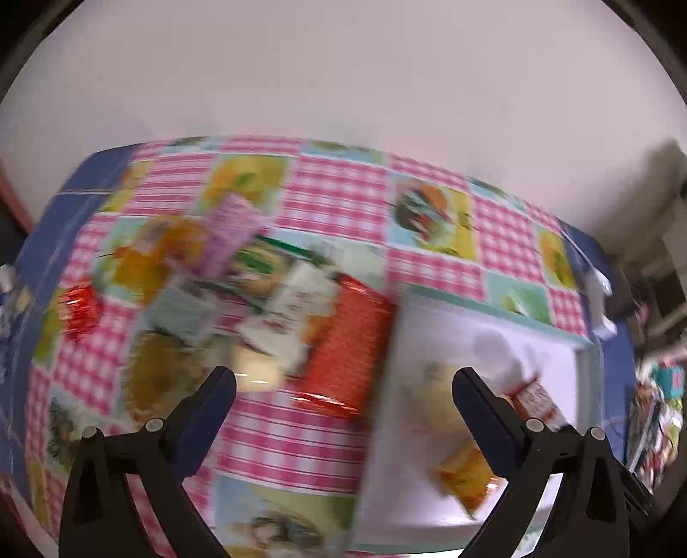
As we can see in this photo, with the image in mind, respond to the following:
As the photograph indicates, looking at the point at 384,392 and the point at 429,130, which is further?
the point at 429,130

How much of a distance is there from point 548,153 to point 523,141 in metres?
0.054

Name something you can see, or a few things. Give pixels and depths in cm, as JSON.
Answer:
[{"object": "red grid-patterned packet", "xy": [348, 344], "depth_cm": 20.5}, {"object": "tray", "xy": [493, 318], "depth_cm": 23.3}]

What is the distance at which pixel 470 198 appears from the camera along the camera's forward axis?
31.8cm

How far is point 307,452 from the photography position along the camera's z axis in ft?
0.585

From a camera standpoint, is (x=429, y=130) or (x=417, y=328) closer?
(x=417, y=328)

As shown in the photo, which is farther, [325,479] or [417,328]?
[417,328]

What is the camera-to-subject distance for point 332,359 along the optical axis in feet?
0.641

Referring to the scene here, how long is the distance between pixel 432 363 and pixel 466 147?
30.2cm

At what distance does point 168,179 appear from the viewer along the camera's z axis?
28.8 centimetres

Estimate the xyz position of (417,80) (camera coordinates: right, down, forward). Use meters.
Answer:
(0.093, -0.266, 0.237)

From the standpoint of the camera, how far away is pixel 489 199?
325mm

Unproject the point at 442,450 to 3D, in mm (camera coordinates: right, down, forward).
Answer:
(85, 133, 184)

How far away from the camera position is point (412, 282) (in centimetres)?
25.8

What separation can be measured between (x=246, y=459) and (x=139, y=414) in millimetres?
109

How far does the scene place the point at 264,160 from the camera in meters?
0.304

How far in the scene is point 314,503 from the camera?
0.520 feet

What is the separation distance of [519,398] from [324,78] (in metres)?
0.419
